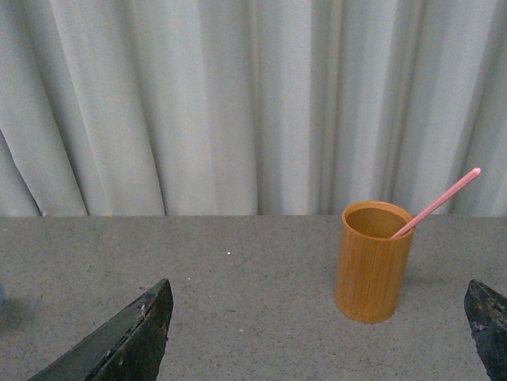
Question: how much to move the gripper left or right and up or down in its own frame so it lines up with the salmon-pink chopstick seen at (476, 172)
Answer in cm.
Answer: right by 16.9; down by 6.4

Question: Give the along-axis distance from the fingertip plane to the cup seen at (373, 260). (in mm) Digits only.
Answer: 231

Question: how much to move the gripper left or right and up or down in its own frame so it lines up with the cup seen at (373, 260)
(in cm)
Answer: right by 8.9; down by 17.2

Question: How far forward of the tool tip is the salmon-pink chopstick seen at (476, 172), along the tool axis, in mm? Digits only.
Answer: 223

